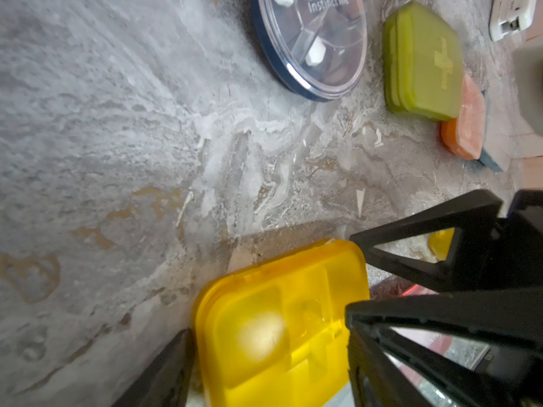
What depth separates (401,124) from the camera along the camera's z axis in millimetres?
189

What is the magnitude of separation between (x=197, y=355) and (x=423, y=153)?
232 millimetres

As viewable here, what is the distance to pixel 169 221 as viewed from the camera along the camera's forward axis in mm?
90

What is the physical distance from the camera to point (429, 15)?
0.554ft

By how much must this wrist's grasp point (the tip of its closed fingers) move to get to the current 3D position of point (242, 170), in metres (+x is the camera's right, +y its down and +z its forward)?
(-0.013, -0.067, 0.013)

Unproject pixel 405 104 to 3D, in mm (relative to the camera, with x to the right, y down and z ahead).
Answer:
(97, -67, 168)

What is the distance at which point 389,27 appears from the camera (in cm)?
16.8

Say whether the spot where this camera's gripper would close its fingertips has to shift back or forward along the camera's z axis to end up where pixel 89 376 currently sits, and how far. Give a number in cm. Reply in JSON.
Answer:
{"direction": "back", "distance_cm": 1.9}

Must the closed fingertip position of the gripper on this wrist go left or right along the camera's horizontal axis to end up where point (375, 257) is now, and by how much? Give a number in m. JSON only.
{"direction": "right", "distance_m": 0.065}

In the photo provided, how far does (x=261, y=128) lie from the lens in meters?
0.11

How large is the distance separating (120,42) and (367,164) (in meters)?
0.15

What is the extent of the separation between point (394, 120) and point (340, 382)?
0.568ft

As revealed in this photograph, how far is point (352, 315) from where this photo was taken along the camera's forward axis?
0.337 ft

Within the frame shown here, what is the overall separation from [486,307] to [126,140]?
13.6 centimetres

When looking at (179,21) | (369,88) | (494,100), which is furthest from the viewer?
(494,100)

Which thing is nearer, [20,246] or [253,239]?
[20,246]

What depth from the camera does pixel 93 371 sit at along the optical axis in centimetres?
7.6

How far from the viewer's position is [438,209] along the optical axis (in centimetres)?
12.8

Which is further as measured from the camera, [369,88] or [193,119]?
[369,88]

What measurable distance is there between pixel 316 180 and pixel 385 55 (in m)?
0.11

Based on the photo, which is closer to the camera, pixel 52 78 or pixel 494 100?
pixel 52 78

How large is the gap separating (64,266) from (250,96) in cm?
9.5

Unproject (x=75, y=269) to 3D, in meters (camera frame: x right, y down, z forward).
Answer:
(-0.064, 0.020, 0.074)

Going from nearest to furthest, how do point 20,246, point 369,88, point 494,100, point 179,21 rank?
point 20,246
point 179,21
point 369,88
point 494,100

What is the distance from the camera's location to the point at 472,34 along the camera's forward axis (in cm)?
27.7

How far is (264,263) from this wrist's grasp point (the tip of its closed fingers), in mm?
32

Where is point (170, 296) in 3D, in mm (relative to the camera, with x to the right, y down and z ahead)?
(-40, 35, 90)
